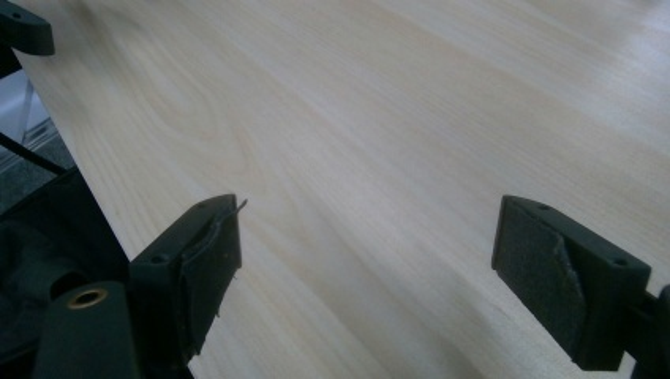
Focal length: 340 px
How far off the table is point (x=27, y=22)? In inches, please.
1.8 in

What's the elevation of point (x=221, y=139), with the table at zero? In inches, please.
0.0 in

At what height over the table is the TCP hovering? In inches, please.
1.2 in

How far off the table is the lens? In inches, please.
5.2 in

